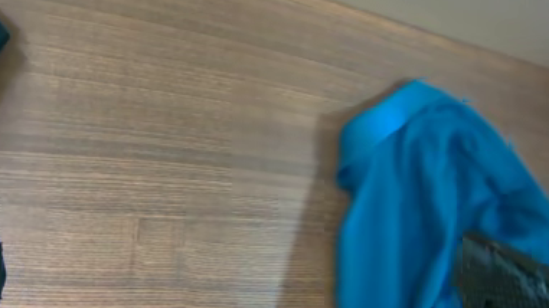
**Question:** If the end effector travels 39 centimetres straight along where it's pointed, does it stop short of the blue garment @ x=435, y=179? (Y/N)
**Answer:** N.

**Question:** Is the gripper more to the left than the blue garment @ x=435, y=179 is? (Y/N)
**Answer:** Y.

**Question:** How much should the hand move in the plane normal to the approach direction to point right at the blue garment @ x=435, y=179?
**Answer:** Right by 19.3 centimetres / down by 20.4 centimetres.

